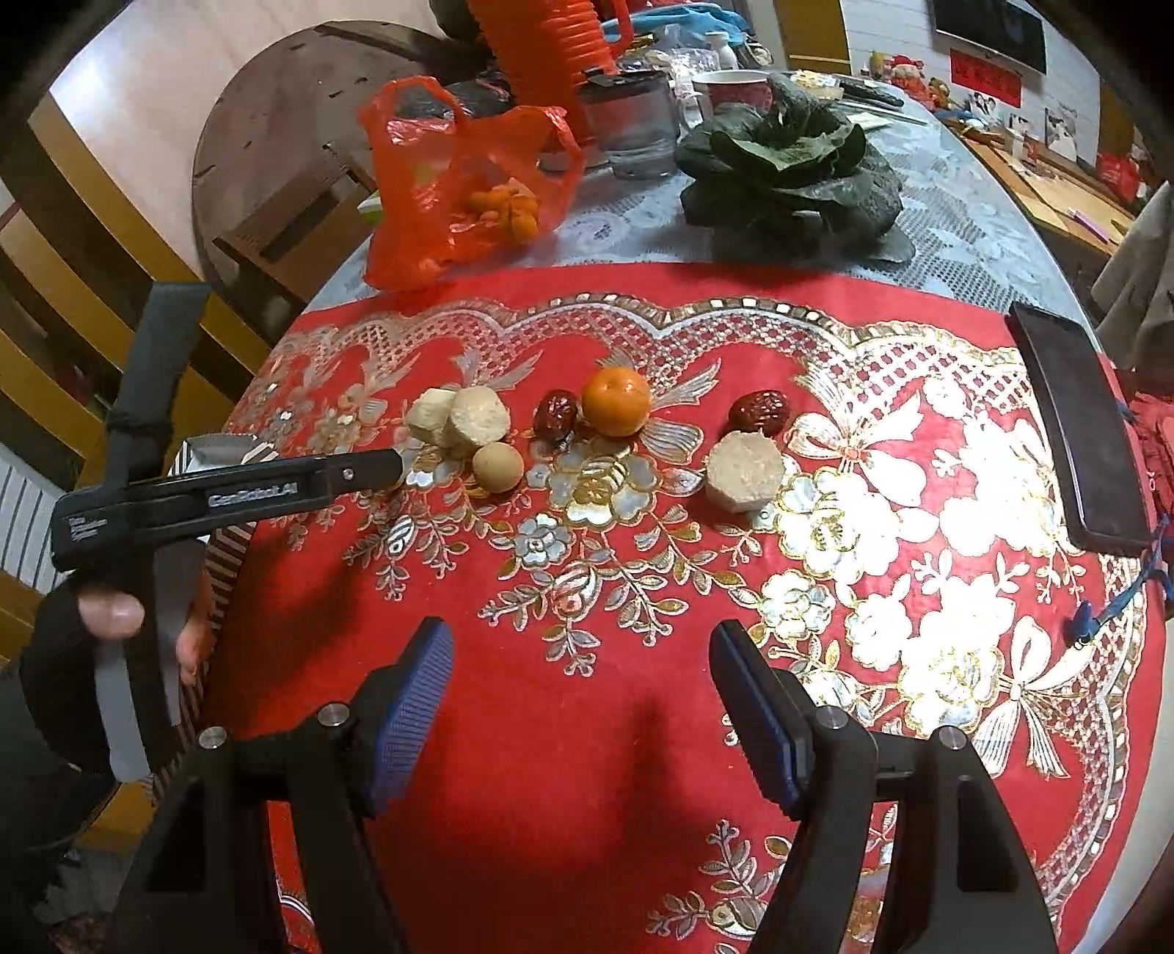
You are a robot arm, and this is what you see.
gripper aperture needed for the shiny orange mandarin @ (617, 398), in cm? roughly 3.2 cm
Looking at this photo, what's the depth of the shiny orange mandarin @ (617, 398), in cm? About 19.5 cm.
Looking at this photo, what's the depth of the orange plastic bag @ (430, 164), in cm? Approximately 23.3 cm.
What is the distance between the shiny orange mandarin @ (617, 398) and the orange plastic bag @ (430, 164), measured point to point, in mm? The distance is about 228 mm.
